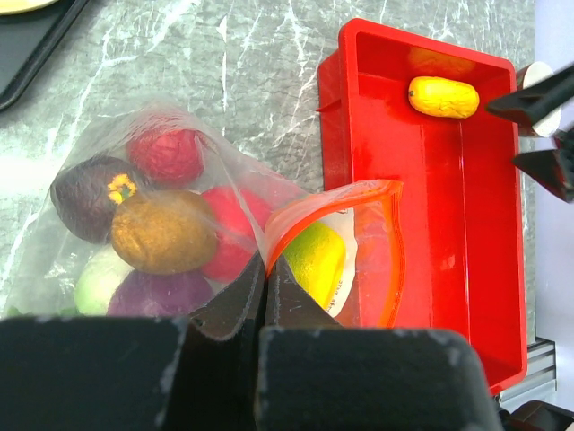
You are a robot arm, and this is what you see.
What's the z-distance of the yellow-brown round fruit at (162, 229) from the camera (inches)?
9.1 in
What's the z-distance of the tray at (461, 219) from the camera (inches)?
20.8 in
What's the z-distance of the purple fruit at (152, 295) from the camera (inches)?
8.8 in
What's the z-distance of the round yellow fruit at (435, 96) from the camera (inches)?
17.6 in
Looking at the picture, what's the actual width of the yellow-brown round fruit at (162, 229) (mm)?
69 mm
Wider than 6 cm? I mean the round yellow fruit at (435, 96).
no
